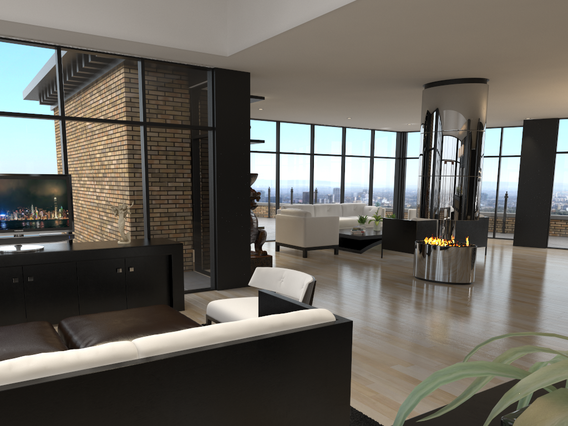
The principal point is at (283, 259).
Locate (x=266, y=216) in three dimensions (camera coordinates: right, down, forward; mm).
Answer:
(-404, -1015, 11330)

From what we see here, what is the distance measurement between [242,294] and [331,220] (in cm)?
362

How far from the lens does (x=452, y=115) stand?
646cm

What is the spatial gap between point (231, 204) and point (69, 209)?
203cm

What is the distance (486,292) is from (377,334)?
2516 millimetres

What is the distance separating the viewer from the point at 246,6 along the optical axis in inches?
194

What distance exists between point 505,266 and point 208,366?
753 cm

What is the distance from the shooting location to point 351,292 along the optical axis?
20.5ft

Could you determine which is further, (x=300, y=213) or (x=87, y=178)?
(x=300, y=213)

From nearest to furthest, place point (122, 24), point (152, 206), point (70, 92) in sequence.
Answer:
point (122, 24)
point (70, 92)
point (152, 206)

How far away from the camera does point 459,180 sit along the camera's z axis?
258 inches

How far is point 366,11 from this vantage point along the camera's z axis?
3.88 m

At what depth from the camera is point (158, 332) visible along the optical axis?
3.08 meters

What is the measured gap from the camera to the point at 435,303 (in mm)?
5756

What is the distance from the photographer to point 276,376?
2.14 meters

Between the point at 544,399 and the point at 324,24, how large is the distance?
438 cm

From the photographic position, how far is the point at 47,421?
5.37ft

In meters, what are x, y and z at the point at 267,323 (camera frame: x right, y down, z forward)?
(-0.07, 0.28, 2.16)

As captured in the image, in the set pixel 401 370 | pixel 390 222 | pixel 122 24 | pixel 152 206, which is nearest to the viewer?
pixel 401 370

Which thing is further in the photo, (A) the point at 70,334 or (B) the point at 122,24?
(B) the point at 122,24

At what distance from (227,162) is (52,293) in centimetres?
260

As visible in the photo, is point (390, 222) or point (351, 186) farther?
point (351, 186)

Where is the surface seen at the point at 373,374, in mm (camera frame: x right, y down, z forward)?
(659, 845, 3624)
